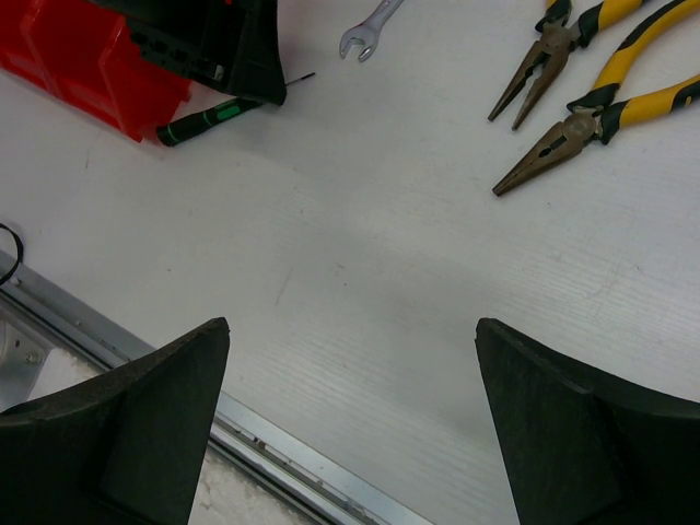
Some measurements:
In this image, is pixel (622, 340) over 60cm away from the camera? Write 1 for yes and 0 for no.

0

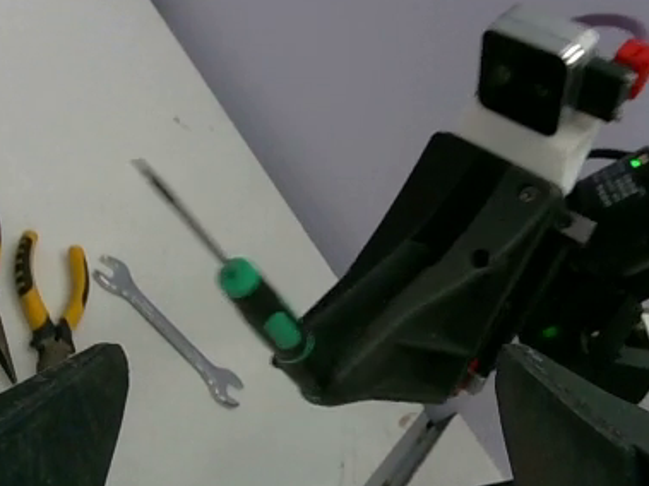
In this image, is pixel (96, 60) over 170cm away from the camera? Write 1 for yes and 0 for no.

0

